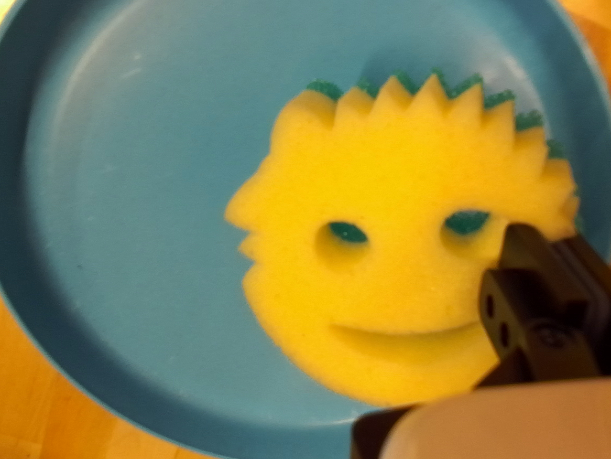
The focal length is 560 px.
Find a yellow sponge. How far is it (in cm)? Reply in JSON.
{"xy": [393, 183], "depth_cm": 14.8}
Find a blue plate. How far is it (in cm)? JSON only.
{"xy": [135, 86], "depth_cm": 21.2}
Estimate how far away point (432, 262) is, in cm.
15.7
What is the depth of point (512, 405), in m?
0.076
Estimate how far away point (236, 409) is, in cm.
29.2
